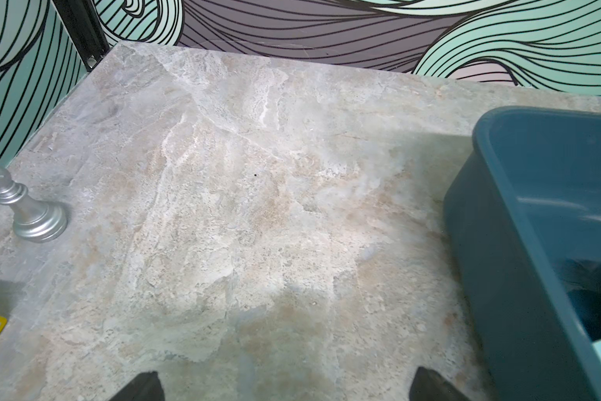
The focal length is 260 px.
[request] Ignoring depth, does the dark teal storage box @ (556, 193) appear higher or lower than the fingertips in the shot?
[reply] higher
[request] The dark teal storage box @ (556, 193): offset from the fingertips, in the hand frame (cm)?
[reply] right: 22.7 centimeters, up: 1.5 centimeters, forward: 14.7 centimeters
